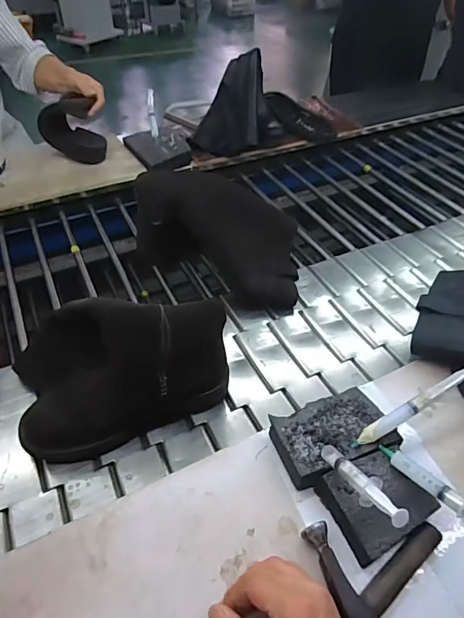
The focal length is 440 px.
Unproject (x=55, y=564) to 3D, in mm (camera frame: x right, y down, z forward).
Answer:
(-173, 251, 428)

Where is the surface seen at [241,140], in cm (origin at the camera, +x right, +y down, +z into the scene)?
(2.2, -40.1, 103.6)

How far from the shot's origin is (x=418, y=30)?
58.40 inches

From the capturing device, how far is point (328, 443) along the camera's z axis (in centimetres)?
49.1

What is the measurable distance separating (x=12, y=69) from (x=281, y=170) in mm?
739

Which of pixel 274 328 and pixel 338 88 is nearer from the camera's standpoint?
pixel 274 328

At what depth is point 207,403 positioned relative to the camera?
2.022ft

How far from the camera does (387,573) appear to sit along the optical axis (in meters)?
0.415

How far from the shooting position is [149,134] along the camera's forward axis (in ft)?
3.545

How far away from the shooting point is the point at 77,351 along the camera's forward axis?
1.814 feet

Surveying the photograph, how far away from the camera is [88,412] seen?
1.713 feet

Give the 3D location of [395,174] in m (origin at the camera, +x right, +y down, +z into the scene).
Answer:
(0.447, -0.367, 1.195)

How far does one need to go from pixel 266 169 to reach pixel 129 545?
945 millimetres

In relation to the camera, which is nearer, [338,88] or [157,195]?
[157,195]

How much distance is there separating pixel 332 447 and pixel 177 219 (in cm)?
42.0

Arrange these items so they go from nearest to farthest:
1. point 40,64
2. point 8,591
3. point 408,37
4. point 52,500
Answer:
point 8,591 < point 52,500 < point 40,64 < point 408,37

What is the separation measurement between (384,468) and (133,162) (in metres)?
0.861

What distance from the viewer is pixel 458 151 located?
1.285 m

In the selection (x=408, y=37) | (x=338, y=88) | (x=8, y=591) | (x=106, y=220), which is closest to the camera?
(x=8, y=591)

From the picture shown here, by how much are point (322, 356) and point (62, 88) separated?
0.880 m

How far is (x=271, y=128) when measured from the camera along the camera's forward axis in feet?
3.678

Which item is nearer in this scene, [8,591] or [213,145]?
[8,591]

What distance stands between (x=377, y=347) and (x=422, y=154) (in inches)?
32.68
